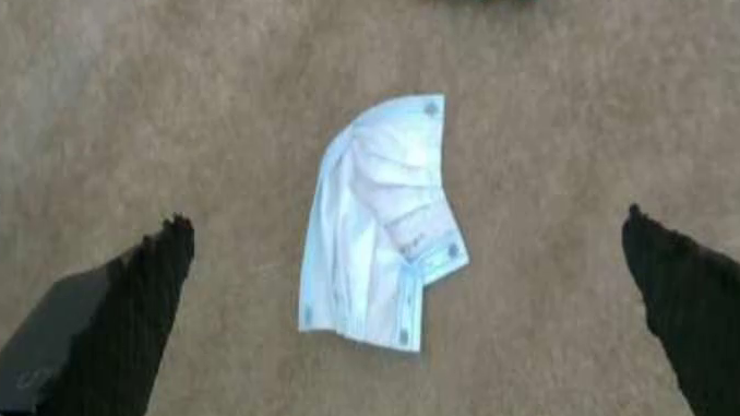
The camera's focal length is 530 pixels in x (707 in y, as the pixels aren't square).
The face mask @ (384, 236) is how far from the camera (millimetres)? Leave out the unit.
327
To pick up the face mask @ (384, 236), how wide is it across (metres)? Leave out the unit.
0.091
